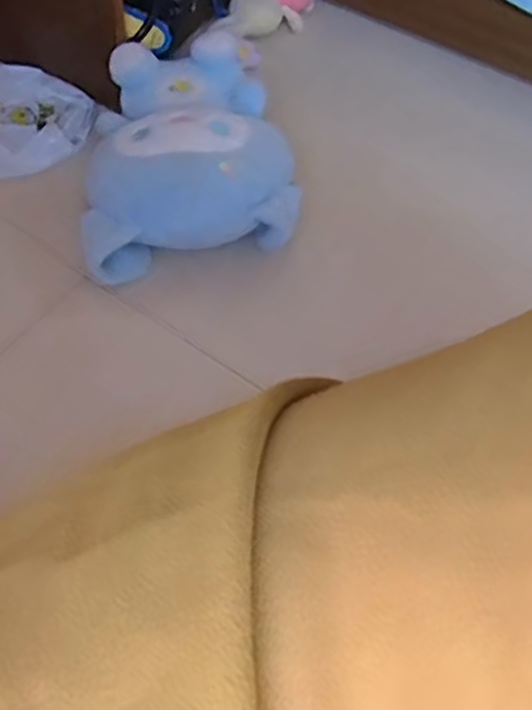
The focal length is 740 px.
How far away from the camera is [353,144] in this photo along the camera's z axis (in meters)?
1.62

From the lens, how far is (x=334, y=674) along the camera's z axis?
98mm

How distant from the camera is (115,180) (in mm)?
1150

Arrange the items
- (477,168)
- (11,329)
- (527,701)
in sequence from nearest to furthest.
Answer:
(527,701)
(11,329)
(477,168)

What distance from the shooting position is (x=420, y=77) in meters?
1.63

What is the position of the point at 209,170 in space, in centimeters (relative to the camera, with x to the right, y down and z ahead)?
(-8.7, -28.7, 112.3)

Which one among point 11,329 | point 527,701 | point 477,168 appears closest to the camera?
point 527,701

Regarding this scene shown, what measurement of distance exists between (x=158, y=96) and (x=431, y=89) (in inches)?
26.82

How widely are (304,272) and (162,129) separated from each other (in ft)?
1.11

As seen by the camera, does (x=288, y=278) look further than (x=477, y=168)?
No

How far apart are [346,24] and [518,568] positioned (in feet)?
5.73

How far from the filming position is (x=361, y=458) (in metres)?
0.11

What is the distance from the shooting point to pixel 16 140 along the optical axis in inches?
51.89

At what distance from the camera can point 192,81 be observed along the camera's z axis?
126.1cm

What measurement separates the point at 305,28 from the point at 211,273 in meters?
0.75

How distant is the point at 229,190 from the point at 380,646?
3.512 feet

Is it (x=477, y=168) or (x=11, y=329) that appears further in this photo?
(x=477, y=168)

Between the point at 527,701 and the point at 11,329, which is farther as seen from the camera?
the point at 11,329

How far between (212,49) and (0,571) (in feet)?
4.27

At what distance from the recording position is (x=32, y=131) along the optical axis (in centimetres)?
132.8

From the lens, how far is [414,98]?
64.33 inches

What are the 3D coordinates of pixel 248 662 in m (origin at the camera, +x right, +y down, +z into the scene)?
(-0.002, 0.039, 0.099)

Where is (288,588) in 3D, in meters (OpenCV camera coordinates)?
(0.003, 0.031, 0.103)
